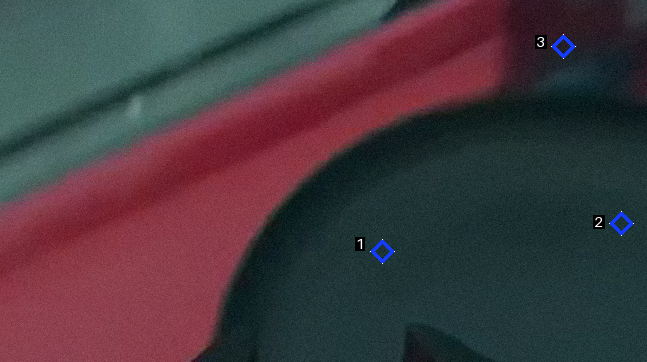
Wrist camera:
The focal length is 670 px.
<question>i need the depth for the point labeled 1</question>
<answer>252 mm</answer>
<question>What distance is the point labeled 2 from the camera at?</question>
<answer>267 mm</answer>
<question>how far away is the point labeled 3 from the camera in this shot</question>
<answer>272 mm</answer>
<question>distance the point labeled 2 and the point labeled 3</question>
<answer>72 mm</answer>
